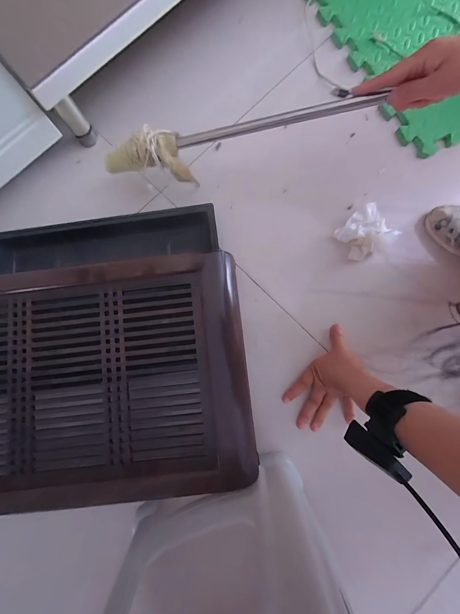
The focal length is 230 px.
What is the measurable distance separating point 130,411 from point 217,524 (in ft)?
0.60

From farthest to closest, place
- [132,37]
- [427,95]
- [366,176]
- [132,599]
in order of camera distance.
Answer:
[366,176] → [132,37] → [427,95] → [132,599]

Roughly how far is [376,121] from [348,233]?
248 mm

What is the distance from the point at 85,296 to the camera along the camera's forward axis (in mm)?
350

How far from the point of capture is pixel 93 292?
350mm

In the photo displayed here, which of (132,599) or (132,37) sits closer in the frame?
(132,599)

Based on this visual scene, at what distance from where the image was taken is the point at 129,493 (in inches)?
12.15

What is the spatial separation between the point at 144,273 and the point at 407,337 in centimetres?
51.7

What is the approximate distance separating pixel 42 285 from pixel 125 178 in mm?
274

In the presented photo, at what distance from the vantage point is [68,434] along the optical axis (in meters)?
0.33

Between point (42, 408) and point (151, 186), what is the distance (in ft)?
1.37

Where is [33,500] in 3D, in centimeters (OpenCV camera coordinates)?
(-26.4, 26.0, 30.9)

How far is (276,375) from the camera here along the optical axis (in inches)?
16.73

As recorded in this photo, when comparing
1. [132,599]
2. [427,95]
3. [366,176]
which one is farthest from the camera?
[366,176]

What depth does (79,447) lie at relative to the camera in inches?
12.91

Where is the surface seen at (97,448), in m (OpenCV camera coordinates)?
(-0.188, 0.201, 0.327)

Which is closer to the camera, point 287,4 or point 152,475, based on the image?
point 152,475

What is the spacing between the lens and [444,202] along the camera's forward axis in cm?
47.2

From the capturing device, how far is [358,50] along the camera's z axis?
480 mm

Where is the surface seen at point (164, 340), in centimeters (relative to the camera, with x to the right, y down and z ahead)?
(-9.6, 5.0, 34.0)

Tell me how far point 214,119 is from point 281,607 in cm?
90.6

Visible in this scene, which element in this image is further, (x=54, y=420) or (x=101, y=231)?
(x=101, y=231)

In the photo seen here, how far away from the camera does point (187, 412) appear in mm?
330
